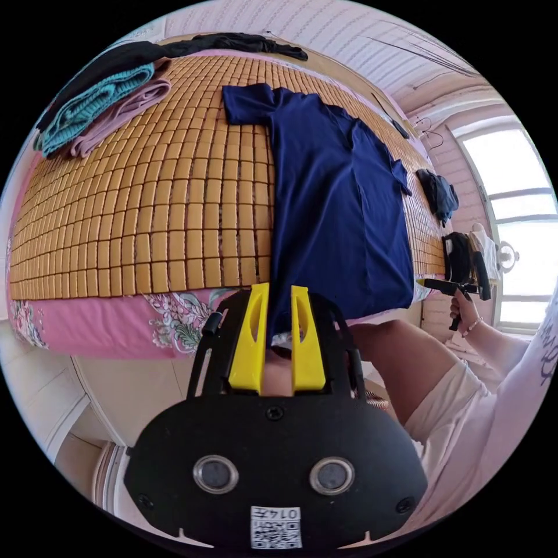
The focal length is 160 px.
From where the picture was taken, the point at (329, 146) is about 11.5 inches away.
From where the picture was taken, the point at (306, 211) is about 10.2 inches away.
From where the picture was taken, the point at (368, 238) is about 12.5 inches away.
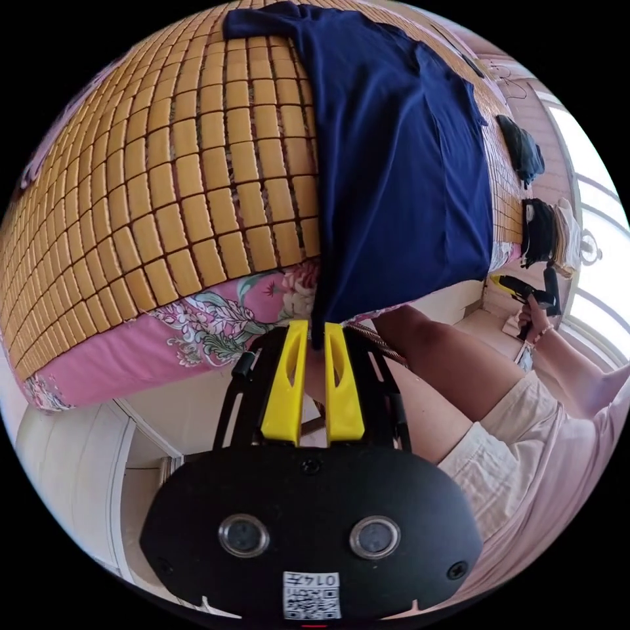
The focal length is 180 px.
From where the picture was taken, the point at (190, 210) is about 4.6 inches away.
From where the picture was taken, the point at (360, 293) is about 8.6 inches away.
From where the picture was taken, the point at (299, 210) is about 5.9 inches away.
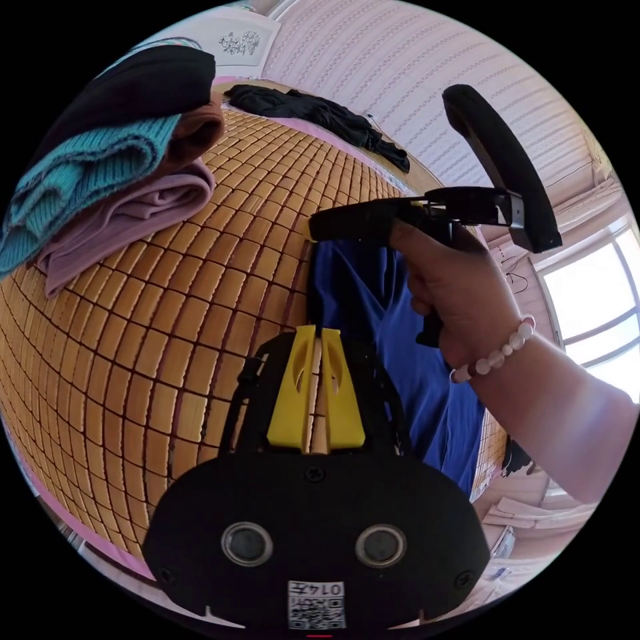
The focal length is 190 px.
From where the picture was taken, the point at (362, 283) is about 8.8 inches away.
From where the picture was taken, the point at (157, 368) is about 4.6 inches away.
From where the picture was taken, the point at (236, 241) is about 7.1 inches away.
